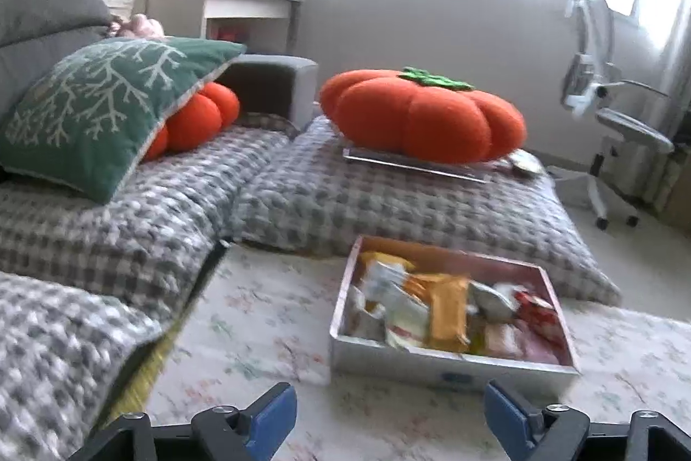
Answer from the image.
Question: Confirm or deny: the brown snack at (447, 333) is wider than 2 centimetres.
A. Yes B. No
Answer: A

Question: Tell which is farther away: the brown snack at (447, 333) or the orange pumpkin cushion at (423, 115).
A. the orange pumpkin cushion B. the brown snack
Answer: A

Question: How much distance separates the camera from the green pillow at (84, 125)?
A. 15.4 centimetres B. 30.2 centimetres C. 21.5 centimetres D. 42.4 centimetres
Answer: D

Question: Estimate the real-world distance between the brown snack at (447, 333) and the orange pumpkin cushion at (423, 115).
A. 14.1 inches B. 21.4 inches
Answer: A

